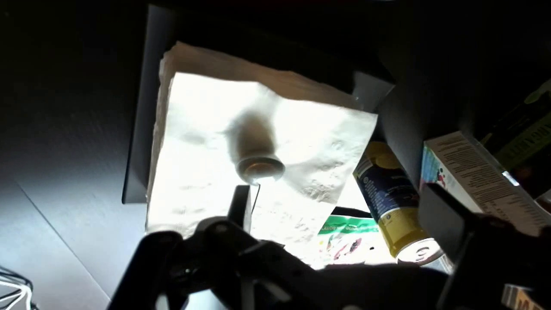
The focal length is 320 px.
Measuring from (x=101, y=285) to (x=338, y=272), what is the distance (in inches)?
21.48

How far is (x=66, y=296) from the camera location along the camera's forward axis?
517 millimetres

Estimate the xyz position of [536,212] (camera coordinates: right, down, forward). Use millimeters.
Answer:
(254, 55, 309)

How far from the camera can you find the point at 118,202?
0.395 m

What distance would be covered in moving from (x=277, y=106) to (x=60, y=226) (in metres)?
0.355

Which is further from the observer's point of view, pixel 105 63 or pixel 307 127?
pixel 105 63

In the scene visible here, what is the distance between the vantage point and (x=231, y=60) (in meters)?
0.239

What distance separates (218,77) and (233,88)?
0.040 ft

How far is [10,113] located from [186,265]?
300mm

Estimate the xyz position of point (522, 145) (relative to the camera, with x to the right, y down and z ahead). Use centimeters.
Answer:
(28.4, -1.3, 36.7)

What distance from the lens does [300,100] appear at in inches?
8.94

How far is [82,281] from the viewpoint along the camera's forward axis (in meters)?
0.494

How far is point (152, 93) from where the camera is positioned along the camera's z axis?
0.267 metres

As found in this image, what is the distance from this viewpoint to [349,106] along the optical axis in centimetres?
24.9

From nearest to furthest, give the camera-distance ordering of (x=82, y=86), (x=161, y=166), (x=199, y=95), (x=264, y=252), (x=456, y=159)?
(x=264, y=252), (x=199, y=95), (x=161, y=166), (x=82, y=86), (x=456, y=159)

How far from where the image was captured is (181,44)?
23.3cm

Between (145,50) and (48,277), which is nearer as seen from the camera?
(145,50)

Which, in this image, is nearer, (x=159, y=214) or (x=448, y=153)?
(x=159, y=214)

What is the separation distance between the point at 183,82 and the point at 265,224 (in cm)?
17.3

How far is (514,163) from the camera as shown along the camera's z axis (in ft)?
1.204

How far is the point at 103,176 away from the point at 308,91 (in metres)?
0.265

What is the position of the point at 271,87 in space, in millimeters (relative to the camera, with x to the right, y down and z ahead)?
(-4, -49, 223)

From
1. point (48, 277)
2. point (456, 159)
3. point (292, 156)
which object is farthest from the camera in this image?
point (48, 277)
